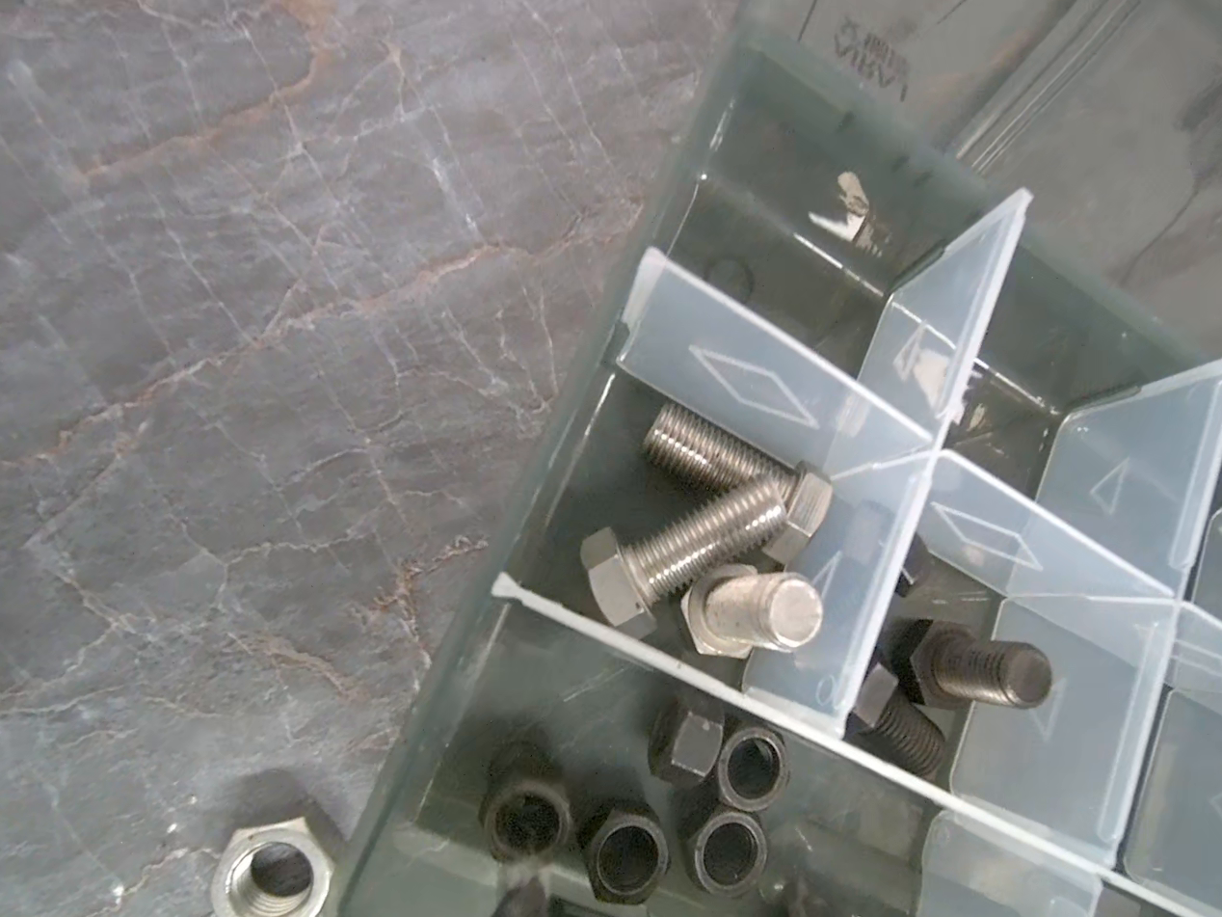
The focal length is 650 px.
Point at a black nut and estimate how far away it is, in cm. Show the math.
Pixel: (687, 733)
Opposite edges: (654, 729), (719, 750)
Span in pixels = √((719 - 654)² + (750 - 729)²) = 68 px
True span ≈ 1.7 cm
Depth = focal length × true span / span in pixels = 650 × 1.7 / 68 = 16.2 cm
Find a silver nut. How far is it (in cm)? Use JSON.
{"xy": [270, 889], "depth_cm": 15.2}
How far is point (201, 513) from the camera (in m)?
0.153
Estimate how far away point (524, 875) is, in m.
0.160
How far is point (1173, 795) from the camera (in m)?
0.204
